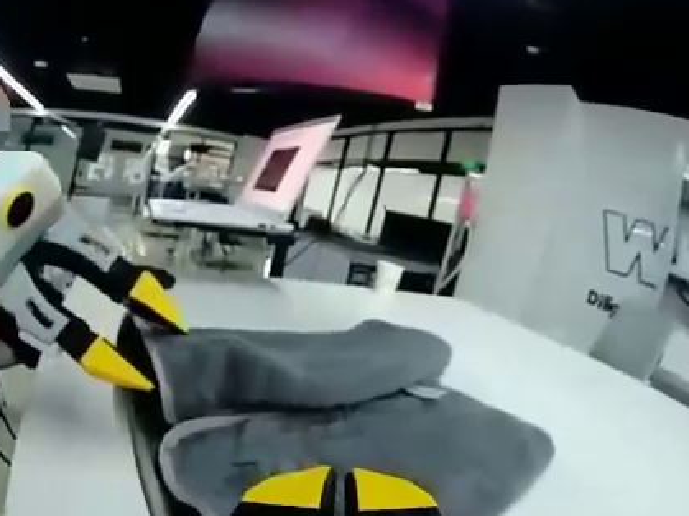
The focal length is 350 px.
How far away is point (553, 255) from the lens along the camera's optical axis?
2.539m

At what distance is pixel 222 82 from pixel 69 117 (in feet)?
18.307

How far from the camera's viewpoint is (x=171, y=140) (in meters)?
4.848

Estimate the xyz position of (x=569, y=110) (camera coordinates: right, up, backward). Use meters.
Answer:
(2.019, 1.407, -2.482)

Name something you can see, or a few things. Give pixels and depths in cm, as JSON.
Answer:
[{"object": "towel", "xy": [357, 429], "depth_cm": 24.7}]

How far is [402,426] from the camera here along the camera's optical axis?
26.8 centimetres

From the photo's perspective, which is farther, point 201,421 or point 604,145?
point 604,145

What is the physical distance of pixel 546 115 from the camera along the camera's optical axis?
2643mm

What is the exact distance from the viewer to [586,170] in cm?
238.2

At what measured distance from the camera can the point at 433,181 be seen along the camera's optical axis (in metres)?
4.310

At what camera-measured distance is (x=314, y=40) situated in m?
0.655

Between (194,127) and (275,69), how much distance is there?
5.161 m

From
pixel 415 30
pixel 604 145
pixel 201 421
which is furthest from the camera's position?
pixel 604 145

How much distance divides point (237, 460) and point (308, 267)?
2.350 m

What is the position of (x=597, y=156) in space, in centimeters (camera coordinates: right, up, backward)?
(212.9, 94.3, -230.8)

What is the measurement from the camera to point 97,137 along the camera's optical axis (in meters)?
2.720

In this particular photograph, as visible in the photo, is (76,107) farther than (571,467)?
Yes

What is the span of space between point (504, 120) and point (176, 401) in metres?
3.502
